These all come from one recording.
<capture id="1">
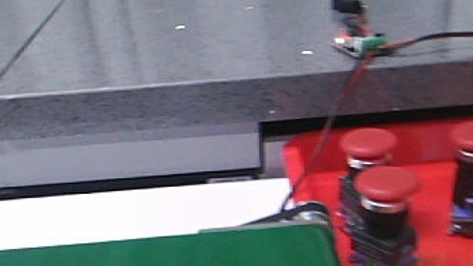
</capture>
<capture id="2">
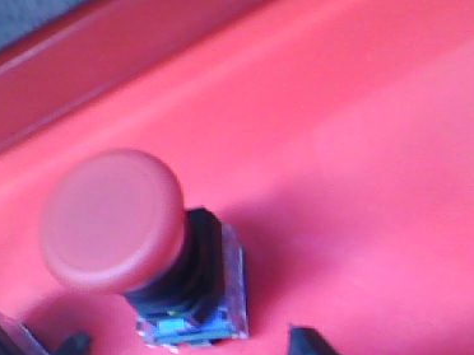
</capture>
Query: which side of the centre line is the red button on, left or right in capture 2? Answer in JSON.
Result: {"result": "left"}
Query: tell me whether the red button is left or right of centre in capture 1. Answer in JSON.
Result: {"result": "right"}
